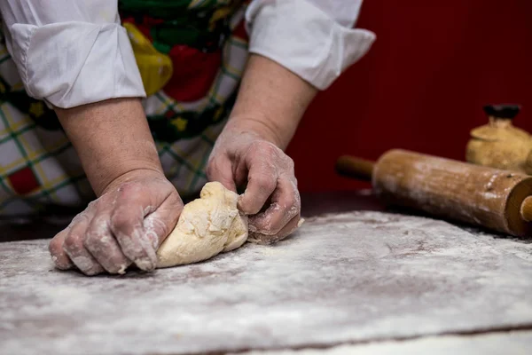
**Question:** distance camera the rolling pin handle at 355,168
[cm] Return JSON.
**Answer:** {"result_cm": 148.8}

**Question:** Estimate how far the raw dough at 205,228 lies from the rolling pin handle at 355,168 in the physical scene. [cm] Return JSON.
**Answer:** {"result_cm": 53.0}

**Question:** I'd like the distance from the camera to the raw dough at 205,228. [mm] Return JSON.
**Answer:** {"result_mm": 1011}

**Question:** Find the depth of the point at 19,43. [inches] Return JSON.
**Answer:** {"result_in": 41.3}

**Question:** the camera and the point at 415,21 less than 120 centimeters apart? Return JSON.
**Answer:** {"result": false}

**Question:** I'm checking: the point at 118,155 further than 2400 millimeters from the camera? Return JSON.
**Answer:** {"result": false}

